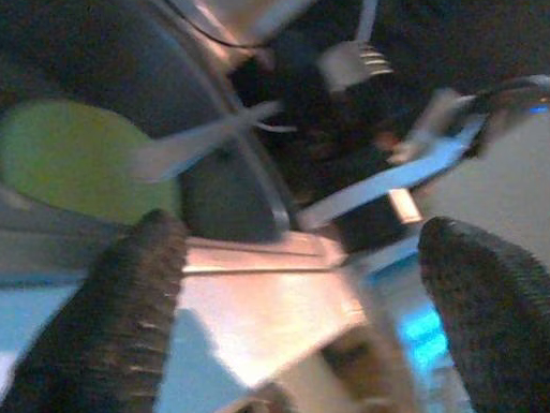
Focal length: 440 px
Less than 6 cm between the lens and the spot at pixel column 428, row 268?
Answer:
No.
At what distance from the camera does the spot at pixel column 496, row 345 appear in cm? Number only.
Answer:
7.3
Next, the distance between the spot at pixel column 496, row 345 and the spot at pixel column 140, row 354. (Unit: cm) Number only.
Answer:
5.8
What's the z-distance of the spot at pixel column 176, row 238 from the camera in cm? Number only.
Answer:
9.5
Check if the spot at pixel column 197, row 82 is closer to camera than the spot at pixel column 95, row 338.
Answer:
No.
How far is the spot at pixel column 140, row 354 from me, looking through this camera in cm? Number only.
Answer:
6.7
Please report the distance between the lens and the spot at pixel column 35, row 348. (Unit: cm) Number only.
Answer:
6.0
